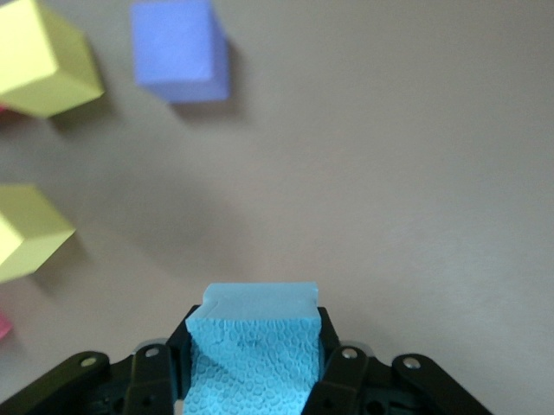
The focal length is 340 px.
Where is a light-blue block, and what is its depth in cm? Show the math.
Position in the image: (252, 347)
Edges: (192, 348), (320, 348)
Apparent size = 320 - 192 = 128 px
Physical size: about 5.0 cm
Depth = focal length * physical size / apparent size = 340 * 5.0 / 128 = 13.3 cm
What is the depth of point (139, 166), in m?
0.316
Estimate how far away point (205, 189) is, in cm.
31.4
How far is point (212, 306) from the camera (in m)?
0.145
